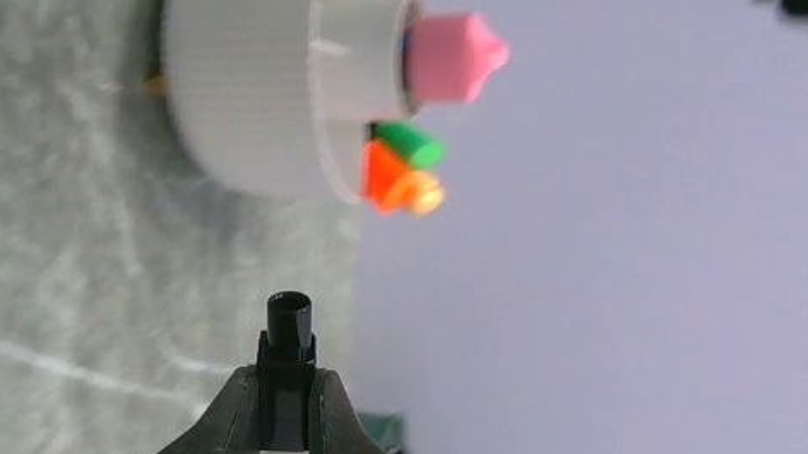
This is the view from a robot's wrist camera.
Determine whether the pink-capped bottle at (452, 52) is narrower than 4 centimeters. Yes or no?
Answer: No.
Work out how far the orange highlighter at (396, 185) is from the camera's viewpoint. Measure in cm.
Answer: Around 36.2 centimeters.
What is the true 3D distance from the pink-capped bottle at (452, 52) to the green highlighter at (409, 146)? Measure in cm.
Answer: Around 5.9 centimeters.
